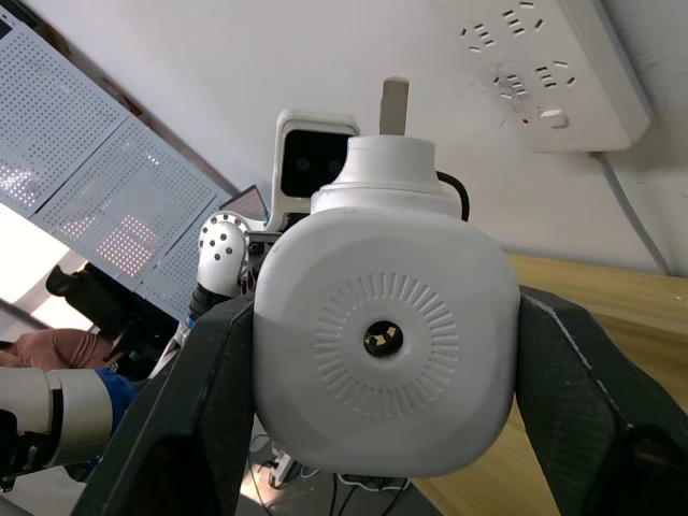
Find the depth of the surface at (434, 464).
8.8 cm
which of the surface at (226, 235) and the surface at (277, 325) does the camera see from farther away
The surface at (226, 235)
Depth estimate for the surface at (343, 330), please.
8.6 cm
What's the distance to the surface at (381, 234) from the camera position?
8.5 cm
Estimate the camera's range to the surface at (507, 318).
8.8 cm
